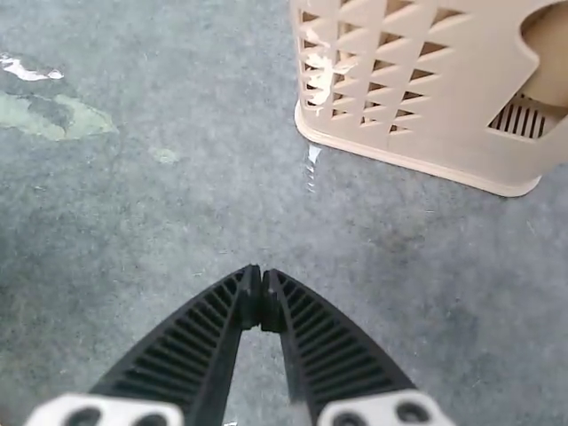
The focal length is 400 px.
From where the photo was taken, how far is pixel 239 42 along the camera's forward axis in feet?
0.859

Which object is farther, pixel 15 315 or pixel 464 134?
pixel 15 315

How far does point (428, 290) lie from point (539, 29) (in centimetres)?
13.1

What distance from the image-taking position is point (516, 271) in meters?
0.212

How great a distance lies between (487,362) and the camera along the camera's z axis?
20.1cm

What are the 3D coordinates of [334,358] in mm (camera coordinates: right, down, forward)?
(9, 33, 91)

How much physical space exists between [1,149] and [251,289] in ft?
0.730

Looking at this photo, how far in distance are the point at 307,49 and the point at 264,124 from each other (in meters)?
0.081

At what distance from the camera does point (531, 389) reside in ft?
0.644

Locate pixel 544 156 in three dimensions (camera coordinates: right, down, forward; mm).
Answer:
(112, -25, 180)

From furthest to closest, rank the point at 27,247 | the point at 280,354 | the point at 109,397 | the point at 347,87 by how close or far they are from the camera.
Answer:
the point at 27,247, the point at 280,354, the point at 347,87, the point at 109,397

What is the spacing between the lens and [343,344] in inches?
3.74

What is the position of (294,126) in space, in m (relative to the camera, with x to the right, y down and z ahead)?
(0.000, -0.053, 0.243)

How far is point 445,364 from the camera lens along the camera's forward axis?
20.2cm

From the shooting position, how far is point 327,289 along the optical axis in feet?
0.706

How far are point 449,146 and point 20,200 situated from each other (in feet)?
0.803

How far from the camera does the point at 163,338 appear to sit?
9.3 cm

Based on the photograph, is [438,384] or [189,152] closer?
[438,384]

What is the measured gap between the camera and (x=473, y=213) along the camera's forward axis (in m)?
0.222

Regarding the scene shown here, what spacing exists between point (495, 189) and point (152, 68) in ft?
0.725

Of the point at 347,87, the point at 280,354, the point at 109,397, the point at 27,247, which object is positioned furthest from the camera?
the point at 27,247

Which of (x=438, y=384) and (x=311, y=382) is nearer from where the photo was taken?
(x=311, y=382)

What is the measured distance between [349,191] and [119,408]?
17.7cm
